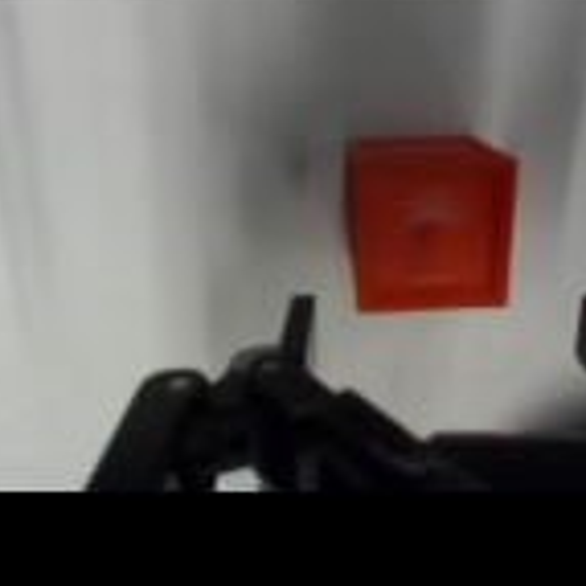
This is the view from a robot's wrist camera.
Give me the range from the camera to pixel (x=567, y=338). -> 9.0 inches
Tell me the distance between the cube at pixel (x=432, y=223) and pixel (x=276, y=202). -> 3.0 inches
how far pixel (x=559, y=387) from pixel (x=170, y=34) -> 9.4 inches
